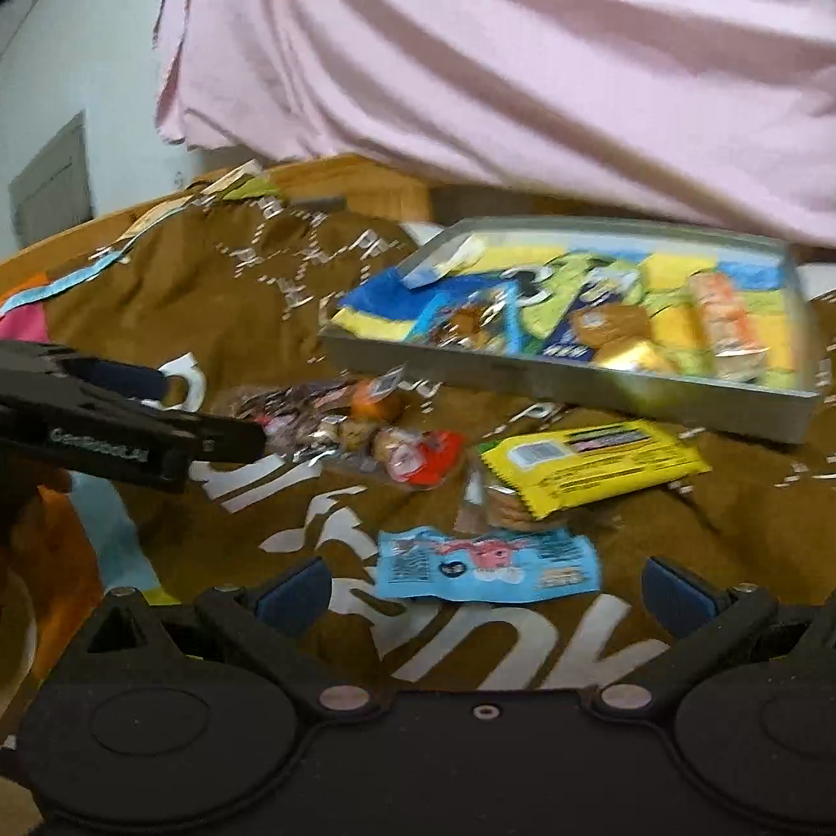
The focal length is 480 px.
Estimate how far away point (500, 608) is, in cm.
17.9
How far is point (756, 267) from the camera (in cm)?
38.4
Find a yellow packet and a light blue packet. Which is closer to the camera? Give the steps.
Yellow packet: pixel (591, 462), depth ≈ 21.5 cm
Light blue packet: pixel (487, 565), depth ≈ 18.9 cm
Depths: 18.9 < 21.5
Closer: light blue packet
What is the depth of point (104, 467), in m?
0.11
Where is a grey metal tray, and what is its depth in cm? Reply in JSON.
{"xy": [545, 380], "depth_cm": 28.8}
